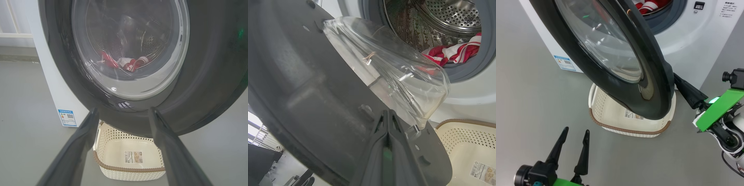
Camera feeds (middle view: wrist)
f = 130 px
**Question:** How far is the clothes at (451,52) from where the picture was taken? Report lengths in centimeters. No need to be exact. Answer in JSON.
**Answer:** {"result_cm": 34}

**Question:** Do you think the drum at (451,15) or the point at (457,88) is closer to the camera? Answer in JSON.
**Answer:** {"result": "point at (457,88)"}

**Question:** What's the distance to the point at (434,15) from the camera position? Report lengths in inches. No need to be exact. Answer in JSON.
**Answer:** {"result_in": 18}

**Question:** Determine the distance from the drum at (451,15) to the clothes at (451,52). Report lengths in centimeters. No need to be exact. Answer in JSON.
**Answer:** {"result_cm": 20}

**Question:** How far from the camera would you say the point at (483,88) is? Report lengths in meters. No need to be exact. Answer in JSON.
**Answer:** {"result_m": 0.26}

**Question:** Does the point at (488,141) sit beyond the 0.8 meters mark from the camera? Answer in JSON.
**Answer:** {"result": false}

